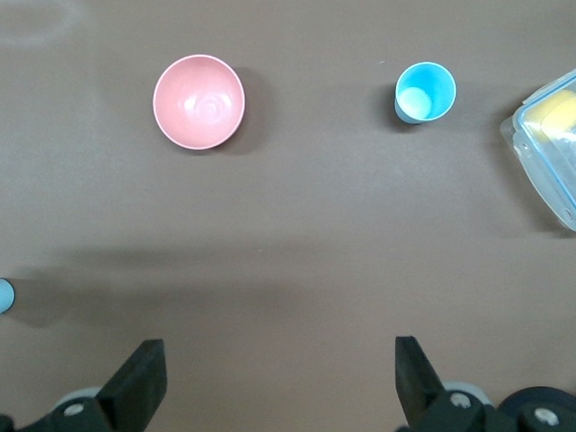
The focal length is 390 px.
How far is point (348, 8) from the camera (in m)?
0.588
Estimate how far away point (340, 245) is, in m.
0.595
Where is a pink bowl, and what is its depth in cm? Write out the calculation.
Pixel: (198, 99)
Edge pixels: (199, 55), (199, 149)
Size in pixels = 149 - 55 = 94 px
Physical size ≈ 13.4 cm
Distance from the camera = focal length * physical size / size in pixels = 390 * 13.4 / 94 = 55.6 cm
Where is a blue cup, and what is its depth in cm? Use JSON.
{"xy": [424, 91], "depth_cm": 57.2}
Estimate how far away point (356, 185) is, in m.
0.592
